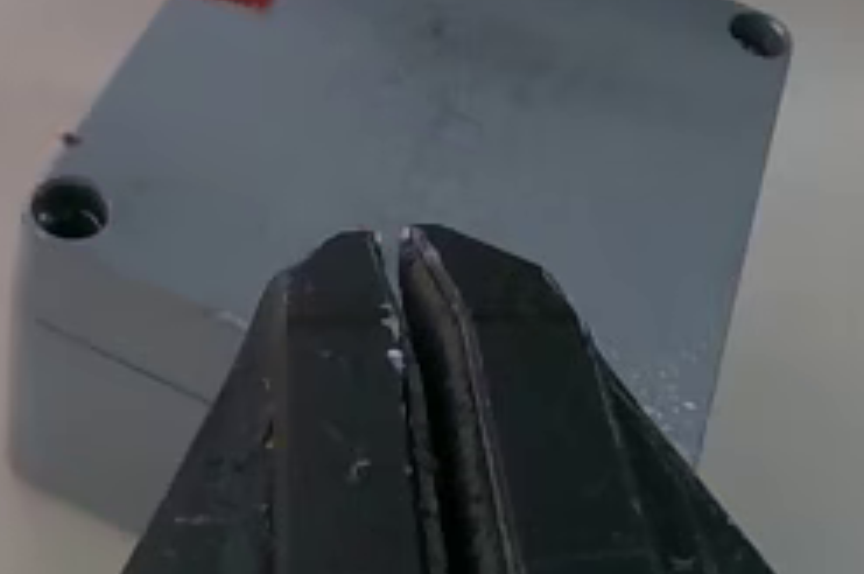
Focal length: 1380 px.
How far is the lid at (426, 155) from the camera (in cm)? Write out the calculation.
Actual size ≈ 7.1 cm
Edge pixels: (110, 82), (751, 230)
Size in pixels = √((751 − 110)² + (230 − 82)²) = 658 px
Distance = focal length × actual size ÷ size in pixels = 1380 × 7.1 ÷ 658 = 14.9 cm
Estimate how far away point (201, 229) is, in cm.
13.5
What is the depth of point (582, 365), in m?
0.072
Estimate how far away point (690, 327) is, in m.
0.139
